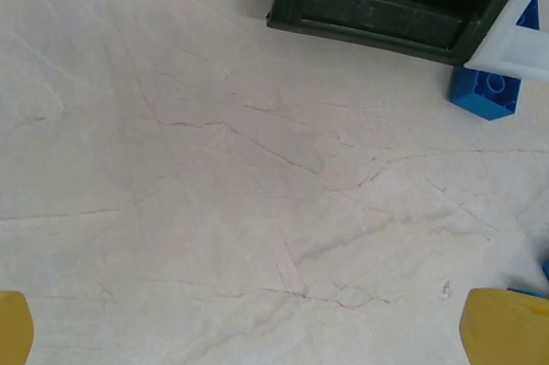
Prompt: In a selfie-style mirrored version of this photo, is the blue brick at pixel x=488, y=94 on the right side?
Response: no

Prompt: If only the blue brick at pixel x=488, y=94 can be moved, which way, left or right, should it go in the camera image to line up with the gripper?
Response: left

